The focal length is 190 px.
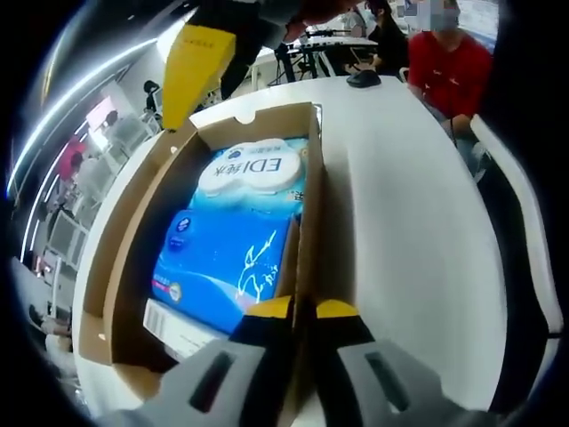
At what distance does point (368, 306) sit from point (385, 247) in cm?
5.9

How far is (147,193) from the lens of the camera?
0.244 m

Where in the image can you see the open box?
(308,231)

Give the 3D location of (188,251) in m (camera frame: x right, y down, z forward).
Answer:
(-0.093, 0.030, 0.141)

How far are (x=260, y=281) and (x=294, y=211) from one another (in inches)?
2.47

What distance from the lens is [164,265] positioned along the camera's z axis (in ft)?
0.459

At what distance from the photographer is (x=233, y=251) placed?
0.132 metres

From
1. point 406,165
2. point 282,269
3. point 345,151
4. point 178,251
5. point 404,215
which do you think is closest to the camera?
point 282,269

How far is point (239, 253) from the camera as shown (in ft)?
0.426

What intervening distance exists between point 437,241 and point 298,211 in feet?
0.481

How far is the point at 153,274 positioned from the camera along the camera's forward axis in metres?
0.139

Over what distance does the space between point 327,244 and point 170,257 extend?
15.4cm

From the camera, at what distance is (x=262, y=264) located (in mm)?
123

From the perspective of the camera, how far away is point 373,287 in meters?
0.150

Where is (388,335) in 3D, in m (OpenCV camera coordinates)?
(0.078, 0.102, 0.123)

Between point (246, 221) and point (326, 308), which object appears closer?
point (326, 308)

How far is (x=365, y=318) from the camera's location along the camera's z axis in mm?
138

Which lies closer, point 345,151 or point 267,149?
point 267,149
